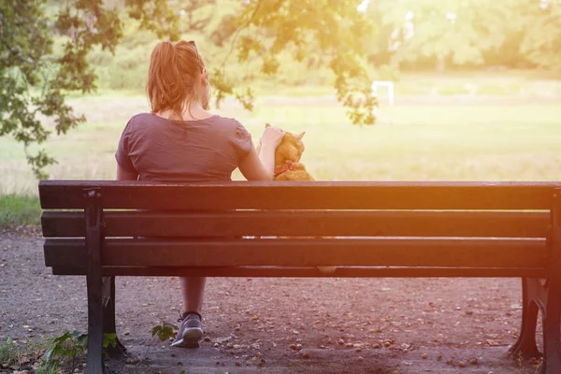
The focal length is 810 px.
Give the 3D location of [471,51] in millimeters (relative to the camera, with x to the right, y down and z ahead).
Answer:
(3871, -2736, 16469)

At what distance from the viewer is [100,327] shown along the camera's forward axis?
11.9 ft

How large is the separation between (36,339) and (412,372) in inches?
82.6

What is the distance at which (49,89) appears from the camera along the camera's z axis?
34.0 ft

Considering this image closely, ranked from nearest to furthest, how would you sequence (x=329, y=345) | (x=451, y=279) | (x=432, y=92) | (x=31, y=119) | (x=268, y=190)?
1. (x=268, y=190)
2. (x=329, y=345)
3. (x=451, y=279)
4. (x=31, y=119)
5. (x=432, y=92)

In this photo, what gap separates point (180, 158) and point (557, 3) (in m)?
13.4

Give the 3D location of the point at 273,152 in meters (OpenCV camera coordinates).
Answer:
(-0.04, -0.17, 4.07)

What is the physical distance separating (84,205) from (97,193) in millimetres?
82

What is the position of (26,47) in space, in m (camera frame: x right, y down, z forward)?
(-3.01, -1.66, 9.64)

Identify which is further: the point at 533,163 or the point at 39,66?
the point at 533,163

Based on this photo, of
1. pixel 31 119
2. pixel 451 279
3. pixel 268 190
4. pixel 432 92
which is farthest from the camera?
pixel 432 92

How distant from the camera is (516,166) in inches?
712

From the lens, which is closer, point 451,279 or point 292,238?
point 292,238

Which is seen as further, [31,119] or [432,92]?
[432,92]

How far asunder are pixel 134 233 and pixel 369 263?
1040mm

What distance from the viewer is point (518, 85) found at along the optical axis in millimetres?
21859

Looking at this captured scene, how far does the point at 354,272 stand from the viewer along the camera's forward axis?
12.0 ft

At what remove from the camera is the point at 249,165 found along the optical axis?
3908 millimetres

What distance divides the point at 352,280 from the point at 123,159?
3258 millimetres

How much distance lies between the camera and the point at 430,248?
11.6ft

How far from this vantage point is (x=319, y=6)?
913 centimetres

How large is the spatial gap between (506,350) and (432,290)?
6.74ft

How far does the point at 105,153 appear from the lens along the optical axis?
18.7 m
